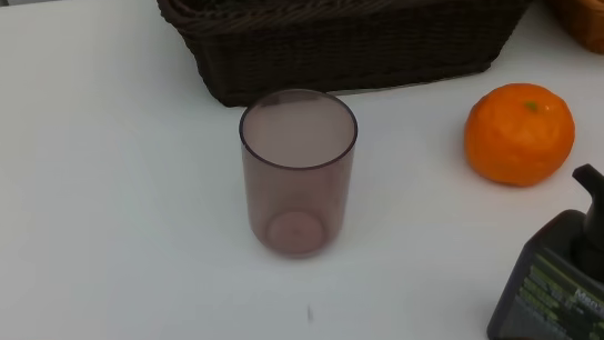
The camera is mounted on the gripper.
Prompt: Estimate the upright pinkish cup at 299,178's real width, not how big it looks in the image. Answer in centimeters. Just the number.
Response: 6.4

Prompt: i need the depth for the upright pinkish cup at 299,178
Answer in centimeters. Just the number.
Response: 38.1

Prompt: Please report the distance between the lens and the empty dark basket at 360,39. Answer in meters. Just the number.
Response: 0.505

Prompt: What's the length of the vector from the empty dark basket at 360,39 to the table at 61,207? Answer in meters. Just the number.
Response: 0.253

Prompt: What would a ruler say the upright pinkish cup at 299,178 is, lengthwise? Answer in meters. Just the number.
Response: 0.112

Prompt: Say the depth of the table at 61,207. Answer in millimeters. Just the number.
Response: 494

